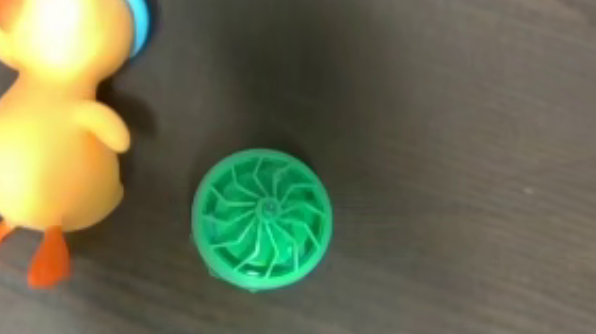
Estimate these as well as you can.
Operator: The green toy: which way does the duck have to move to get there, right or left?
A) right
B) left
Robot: A
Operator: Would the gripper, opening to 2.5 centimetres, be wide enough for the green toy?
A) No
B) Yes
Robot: A
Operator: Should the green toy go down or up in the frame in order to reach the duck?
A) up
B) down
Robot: A
